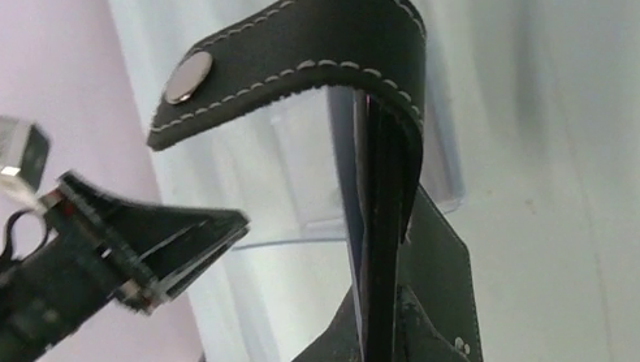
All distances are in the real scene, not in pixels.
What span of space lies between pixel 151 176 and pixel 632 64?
769 mm

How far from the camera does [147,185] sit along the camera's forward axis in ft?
2.853

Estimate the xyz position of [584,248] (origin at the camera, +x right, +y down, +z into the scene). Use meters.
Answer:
(0.114, 0.029, 0.229)

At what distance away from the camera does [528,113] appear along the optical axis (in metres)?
0.243

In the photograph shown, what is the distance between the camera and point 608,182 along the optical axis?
0.214 m

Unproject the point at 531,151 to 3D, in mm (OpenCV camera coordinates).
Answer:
(95, -13, 245)

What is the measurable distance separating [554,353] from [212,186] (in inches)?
17.43

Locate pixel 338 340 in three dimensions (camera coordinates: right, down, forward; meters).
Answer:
(0.004, 0.029, 0.100)

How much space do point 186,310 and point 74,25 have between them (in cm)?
44.0

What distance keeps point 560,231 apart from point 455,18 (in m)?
0.112

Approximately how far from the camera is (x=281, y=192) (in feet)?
1.569

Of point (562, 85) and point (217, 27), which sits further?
point (217, 27)

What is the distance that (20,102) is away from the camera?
31.69 inches

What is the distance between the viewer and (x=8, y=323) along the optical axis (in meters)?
0.365

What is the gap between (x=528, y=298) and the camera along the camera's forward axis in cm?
26.2

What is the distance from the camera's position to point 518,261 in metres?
0.263

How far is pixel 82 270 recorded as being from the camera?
37.5 cm

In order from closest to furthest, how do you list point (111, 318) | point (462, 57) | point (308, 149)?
point (462, 57) < point (308, 149) < point (111, 318)

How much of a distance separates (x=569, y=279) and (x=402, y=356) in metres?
0.178

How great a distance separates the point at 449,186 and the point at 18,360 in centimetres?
29.2

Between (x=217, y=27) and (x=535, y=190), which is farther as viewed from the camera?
(x=217, y=27)

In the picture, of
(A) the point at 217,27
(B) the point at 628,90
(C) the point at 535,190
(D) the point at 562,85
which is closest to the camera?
(B) the point at 628,90

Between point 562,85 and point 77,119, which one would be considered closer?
point 562,85
